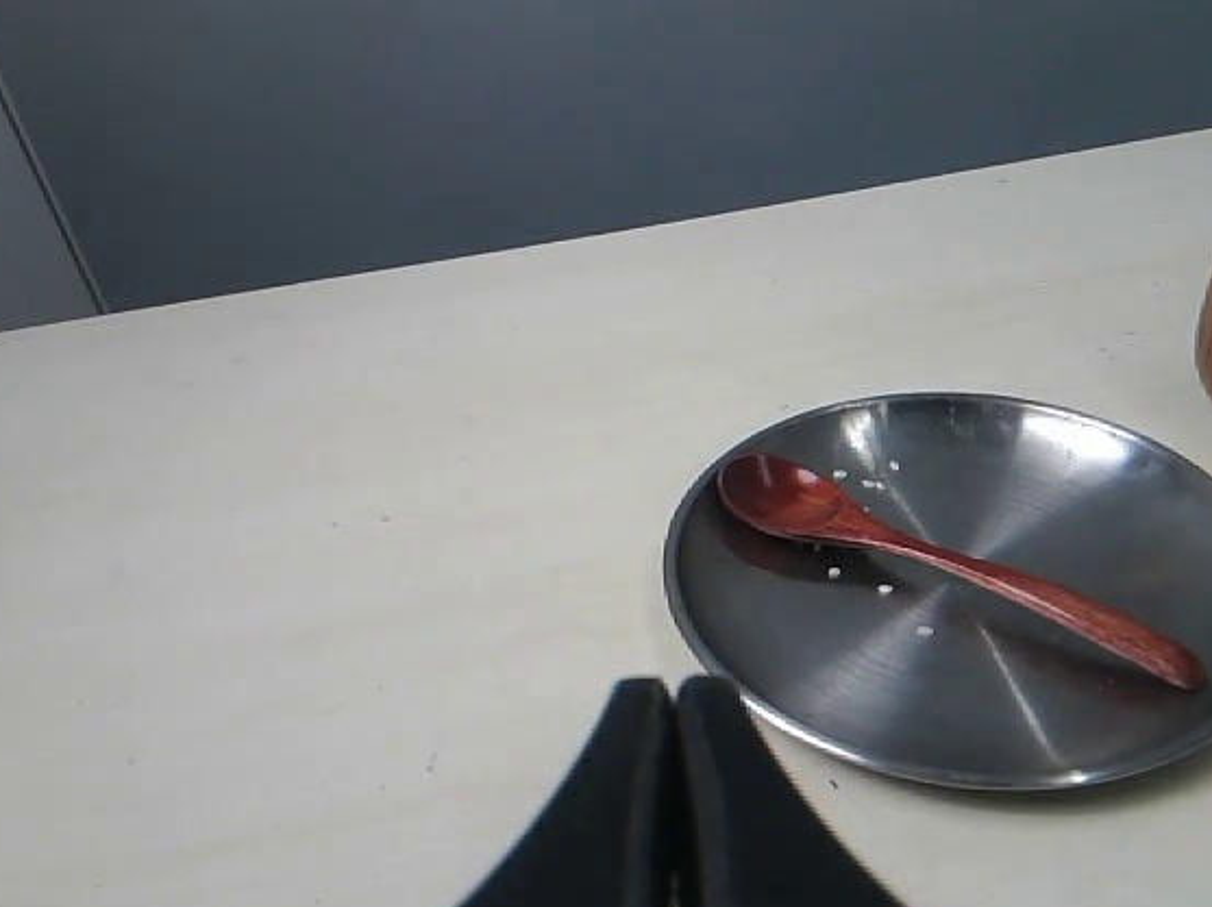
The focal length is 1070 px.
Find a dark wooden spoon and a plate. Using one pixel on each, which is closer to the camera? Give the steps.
Dark wooden spoon: pixel (767, 490), depth ≈ 40.9 cm
Plate: pixel (893, 664), depth ≈ 34.4 cm
Comparison: 34.4 < 40.9
Closer: plate
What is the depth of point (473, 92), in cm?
89.6
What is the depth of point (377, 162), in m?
0.92
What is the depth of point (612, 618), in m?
0.38
